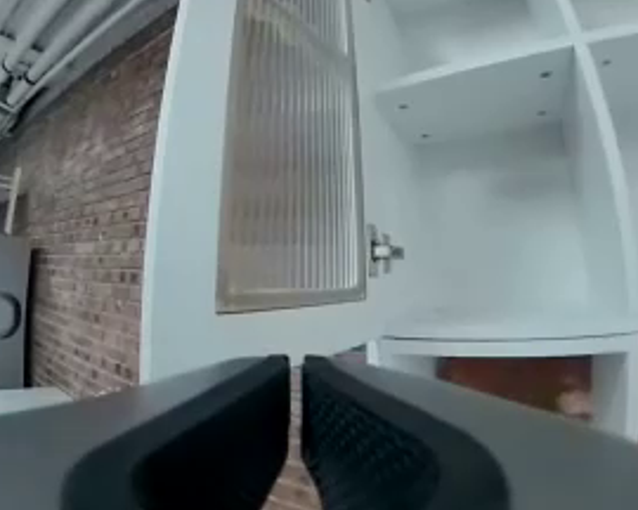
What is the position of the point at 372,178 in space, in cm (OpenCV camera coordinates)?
(6.6, -9.3, 42.6)

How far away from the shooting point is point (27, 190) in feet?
6.619

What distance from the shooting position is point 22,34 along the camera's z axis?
1.283 meters

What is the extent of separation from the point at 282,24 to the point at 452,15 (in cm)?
51.5

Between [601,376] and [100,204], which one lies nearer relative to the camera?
[601,376]

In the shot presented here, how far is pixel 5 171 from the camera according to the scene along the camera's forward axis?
8.133 ft

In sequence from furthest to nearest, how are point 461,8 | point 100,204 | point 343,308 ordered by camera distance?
point 100,204 → point 461,8 → point 343,308

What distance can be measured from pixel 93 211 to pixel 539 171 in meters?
1.640

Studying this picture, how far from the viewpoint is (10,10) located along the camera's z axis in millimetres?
1463

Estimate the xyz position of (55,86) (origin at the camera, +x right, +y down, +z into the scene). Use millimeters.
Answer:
(-1915, -1149, 1997)

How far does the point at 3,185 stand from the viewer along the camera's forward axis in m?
1.968

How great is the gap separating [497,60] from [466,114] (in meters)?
0.137

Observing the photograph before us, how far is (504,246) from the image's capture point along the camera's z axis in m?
0.561

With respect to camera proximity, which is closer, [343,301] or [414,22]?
[343,301]

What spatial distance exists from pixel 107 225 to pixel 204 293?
137.9 cm

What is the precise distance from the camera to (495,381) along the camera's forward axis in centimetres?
62.4

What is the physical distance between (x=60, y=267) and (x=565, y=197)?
2002 millimetres

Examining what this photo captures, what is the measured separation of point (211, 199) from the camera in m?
0.224

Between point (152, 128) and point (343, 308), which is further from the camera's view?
point (152, 128)

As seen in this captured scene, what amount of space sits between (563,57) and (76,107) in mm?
2277

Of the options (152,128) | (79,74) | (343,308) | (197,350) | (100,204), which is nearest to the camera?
(197,350)

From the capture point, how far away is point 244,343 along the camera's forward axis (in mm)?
242

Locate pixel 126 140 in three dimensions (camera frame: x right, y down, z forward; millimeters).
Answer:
(-816, -462, 1325)
